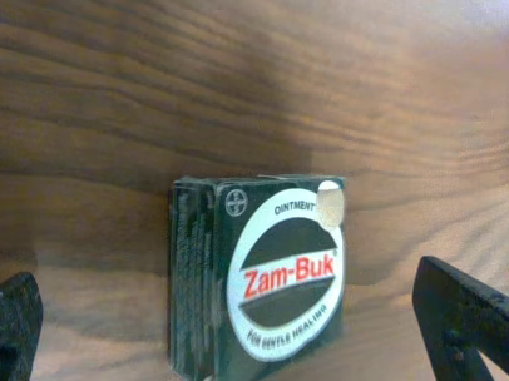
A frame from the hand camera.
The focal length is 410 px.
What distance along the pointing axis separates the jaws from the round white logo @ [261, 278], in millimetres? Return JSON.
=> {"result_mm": 23}
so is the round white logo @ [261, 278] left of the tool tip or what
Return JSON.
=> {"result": false}
